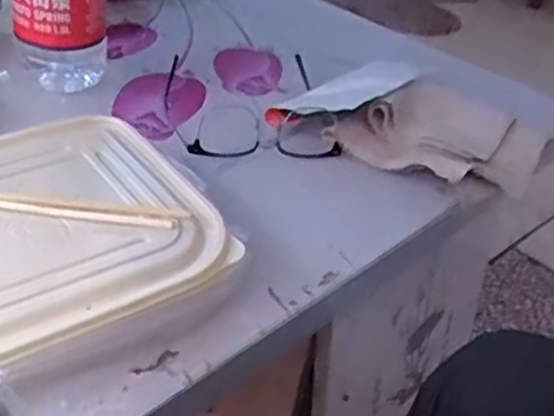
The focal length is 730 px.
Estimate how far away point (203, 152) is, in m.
0.647
